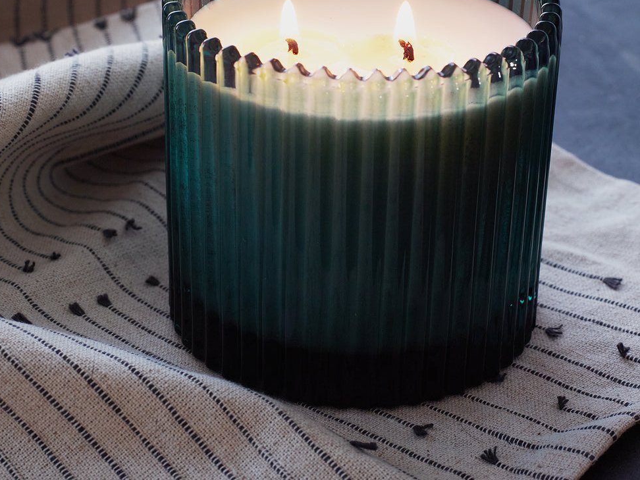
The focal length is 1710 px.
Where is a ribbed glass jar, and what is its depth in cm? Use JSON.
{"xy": [355, 186], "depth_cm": 40.7}
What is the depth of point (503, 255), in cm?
42.8
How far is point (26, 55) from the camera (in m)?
0.574
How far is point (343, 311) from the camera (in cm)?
42.3
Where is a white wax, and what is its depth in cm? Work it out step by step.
Pixel: (361, 23)
Opposite edges: (195, 17), (528, 28)
Size in the image = √((528 − 195)² + (28 − 17)²) = 333 px
Real size ≈ 8.8 cm
Depth = focal length × real size ÷ size in the image = 1710 × 8.8 ÷ 333 = 45.2 cm
